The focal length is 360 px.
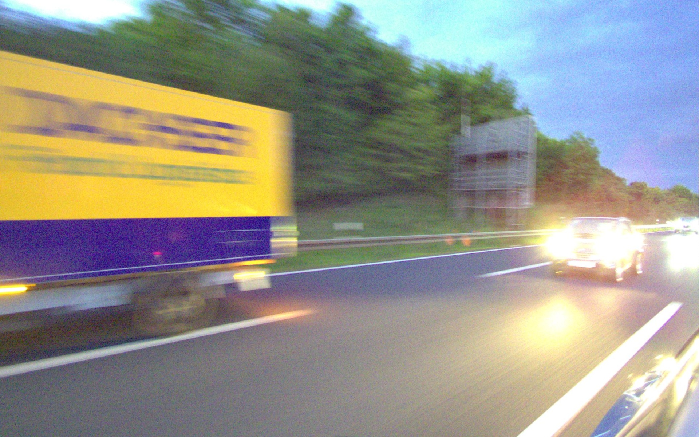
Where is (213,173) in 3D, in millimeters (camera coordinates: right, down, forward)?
(-1724, -522, 4743)

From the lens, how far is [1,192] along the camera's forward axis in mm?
3420

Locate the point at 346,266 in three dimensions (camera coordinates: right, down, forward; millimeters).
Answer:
(42, 1475, 10722)

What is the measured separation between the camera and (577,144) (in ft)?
126

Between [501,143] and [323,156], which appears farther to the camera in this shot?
[501,143]

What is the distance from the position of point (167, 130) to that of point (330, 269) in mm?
6373

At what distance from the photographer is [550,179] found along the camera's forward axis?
141ft

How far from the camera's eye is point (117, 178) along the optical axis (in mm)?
4023

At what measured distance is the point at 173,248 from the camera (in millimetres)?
4394

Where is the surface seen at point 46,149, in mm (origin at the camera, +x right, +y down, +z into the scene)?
(-2969, -623, 3600)

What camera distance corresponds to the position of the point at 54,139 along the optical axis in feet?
12.0

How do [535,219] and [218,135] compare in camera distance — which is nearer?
[218,135]

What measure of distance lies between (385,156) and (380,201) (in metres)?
3.80

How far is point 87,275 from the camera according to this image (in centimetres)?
380

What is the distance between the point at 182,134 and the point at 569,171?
42.0 m

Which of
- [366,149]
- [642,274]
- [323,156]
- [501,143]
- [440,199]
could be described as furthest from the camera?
[440,199]

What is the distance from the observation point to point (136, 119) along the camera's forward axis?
4.11 metres

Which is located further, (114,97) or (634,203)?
(634,203)

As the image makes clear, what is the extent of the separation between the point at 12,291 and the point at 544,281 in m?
9.26

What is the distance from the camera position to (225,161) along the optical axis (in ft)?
16.0

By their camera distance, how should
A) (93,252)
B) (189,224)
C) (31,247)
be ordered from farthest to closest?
1. (189,224)
2. (93,252)
3. (31,247)

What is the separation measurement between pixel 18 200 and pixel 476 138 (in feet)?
86.4

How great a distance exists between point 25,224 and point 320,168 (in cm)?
1537
